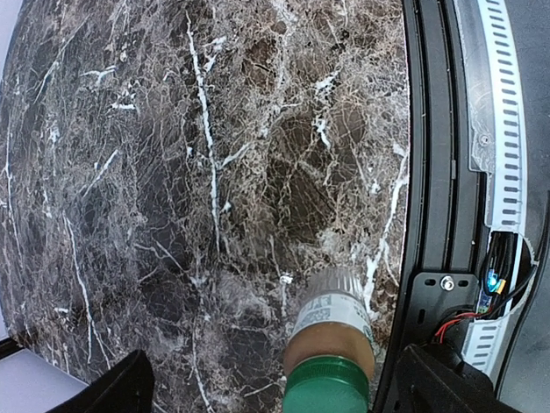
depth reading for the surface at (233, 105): 0.288 meters.
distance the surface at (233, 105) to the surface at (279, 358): 0.265 meters.
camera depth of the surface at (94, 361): 0.357 meters.
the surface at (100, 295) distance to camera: 0.342 meters.
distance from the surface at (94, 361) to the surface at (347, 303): 0.405 meters.
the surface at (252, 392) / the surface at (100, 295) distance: 0.231 meters.
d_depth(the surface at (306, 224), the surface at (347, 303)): 0.100 meters.
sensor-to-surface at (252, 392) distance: 0.302 meters.
